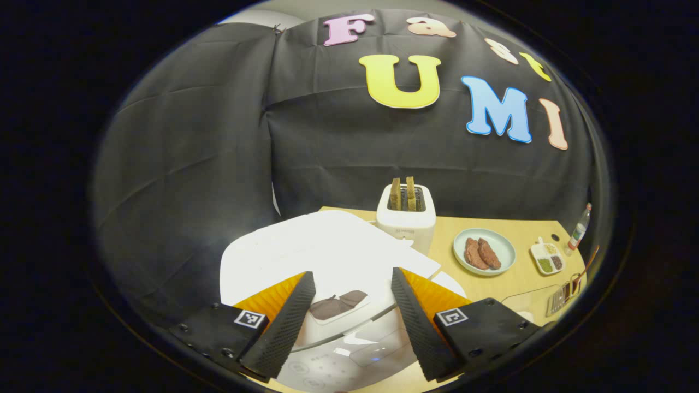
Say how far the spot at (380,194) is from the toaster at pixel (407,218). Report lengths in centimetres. 42.9 centimetres
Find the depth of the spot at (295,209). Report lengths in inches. 37.9 inches
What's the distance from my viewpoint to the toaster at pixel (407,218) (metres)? 0.364 metres
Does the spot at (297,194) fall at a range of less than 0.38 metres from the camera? no
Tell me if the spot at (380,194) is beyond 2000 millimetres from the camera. no
